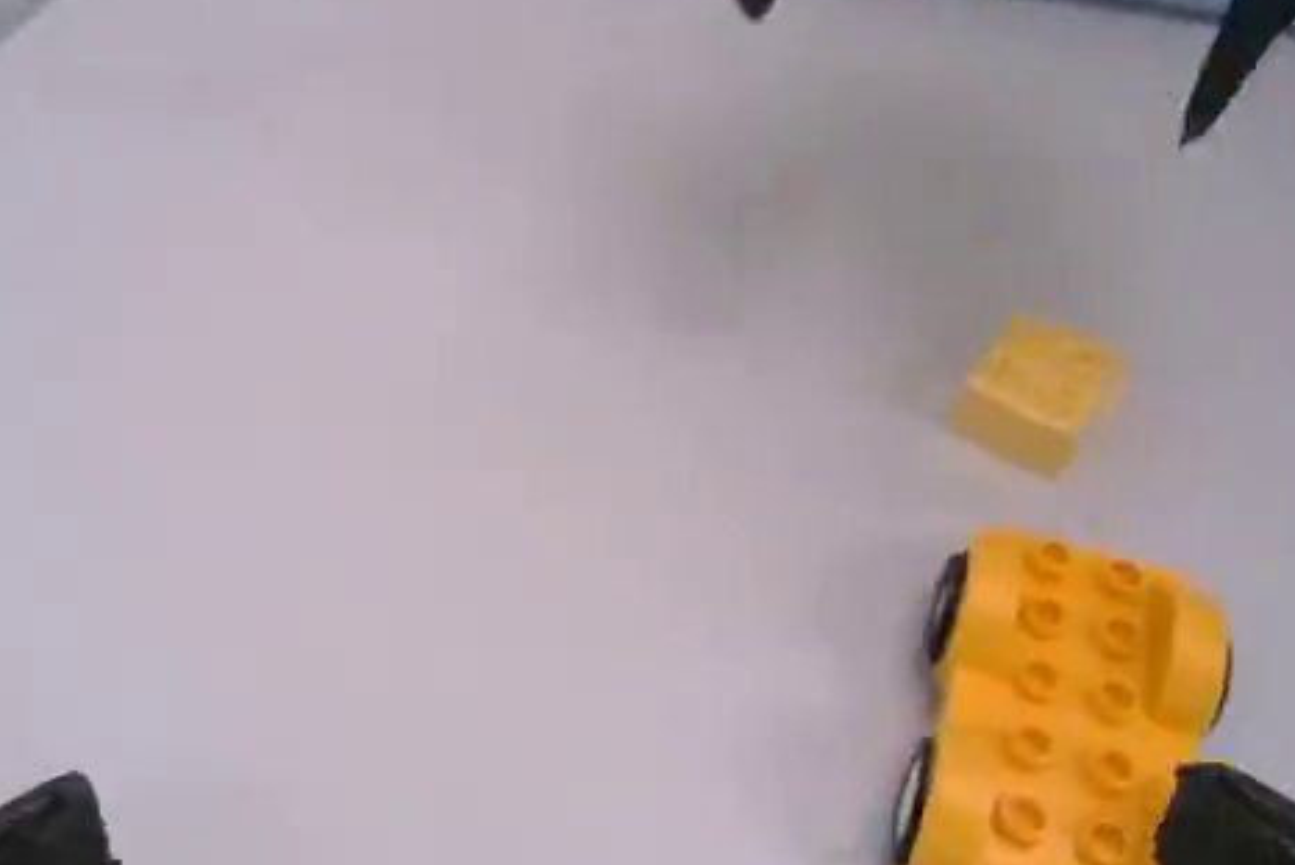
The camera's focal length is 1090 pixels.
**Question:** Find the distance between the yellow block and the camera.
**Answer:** about 28.9 cm

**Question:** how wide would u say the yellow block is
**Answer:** about 3.4 cm

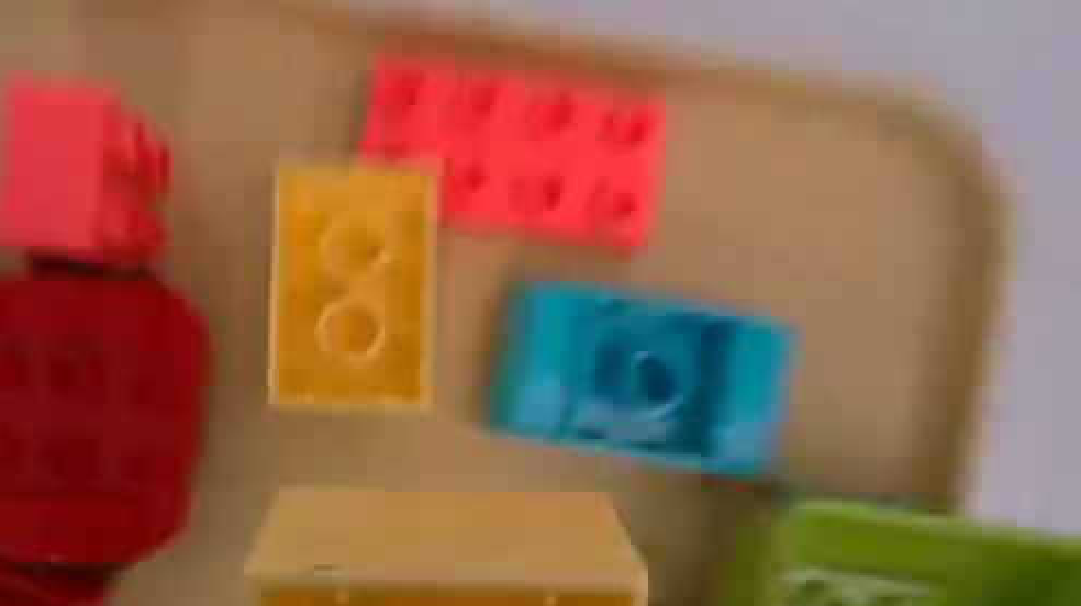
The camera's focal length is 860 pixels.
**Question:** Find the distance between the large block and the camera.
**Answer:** about 7.5 cm

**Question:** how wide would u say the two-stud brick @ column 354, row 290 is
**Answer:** about 3.2 cm

